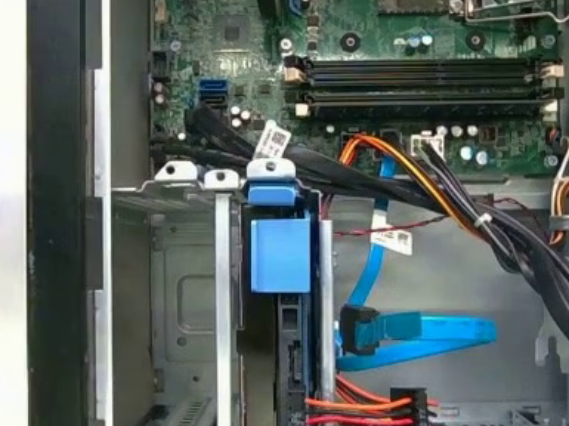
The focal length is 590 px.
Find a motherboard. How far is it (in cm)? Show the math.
Location: (311, 12)
Endpoints: (152, 24), (556, 24)
Span in pixels = 556 - 152 = 404 px
Real span ≈ 24.2 cm
Distance = focal length · real span / span in pixels = 590 · 24.2 / 404 = 35.3 cm
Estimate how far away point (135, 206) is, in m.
0.289
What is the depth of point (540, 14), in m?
0.335
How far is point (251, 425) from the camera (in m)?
0.215
